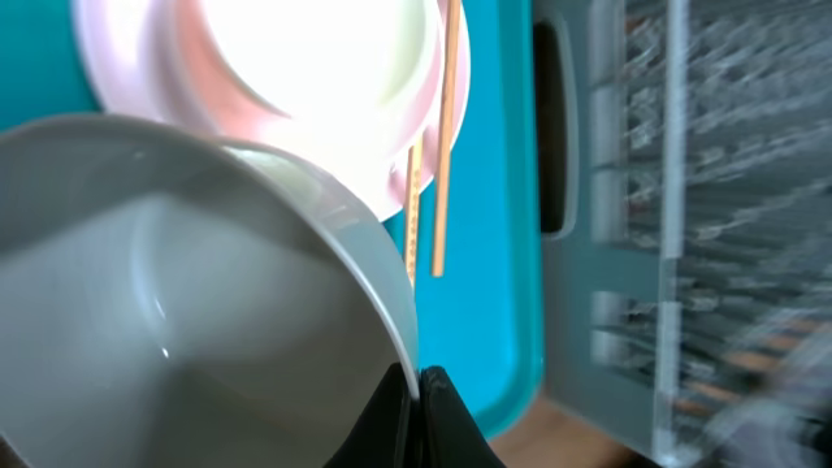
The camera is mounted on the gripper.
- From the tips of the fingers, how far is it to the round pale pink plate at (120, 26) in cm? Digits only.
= 18.7
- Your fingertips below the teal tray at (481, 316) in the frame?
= yes
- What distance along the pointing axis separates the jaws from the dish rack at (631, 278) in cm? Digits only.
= 16.4
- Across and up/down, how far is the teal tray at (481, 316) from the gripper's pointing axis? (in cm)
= right by 4.8 and down by 12.0
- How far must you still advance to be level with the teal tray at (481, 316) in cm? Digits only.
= 18.5
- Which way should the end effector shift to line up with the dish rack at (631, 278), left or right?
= right
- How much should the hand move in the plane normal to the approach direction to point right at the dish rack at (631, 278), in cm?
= right by 14.0 and down by 7.4
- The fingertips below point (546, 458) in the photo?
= no
